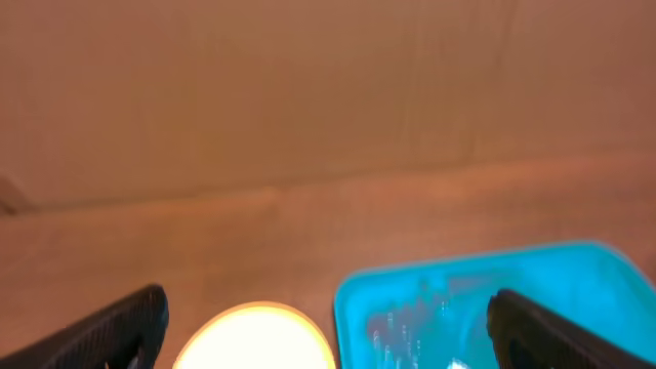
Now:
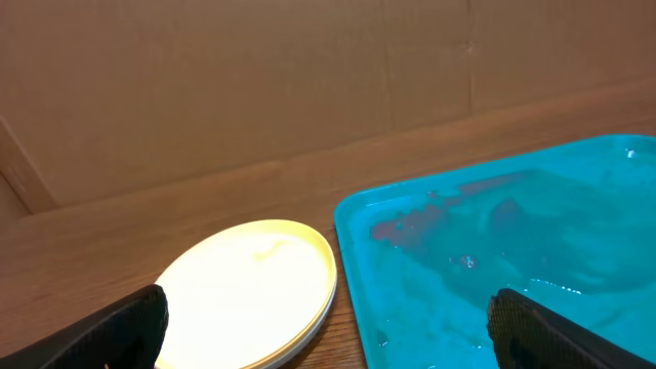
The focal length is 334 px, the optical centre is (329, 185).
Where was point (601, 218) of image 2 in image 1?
hidden
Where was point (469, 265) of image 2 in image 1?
out of view
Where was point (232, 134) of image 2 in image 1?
[228, 160]
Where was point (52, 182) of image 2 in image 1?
[27, 186]
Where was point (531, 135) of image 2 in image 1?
[521, 214]
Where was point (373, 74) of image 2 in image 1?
[384, 120]
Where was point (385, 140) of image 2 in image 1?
[384, 185]
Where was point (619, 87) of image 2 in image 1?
[609, 159]
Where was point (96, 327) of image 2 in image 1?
on the gripper
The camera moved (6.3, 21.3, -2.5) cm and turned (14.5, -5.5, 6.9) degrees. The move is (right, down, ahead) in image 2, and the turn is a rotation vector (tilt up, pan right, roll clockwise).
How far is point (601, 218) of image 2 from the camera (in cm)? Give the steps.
In image 1: hidden, so can't triangulate
Depth ~ 32.7 cm
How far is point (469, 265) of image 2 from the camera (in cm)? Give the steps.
In image 1: out of view, so can't triangulate
Depth ~ 31.0 cm
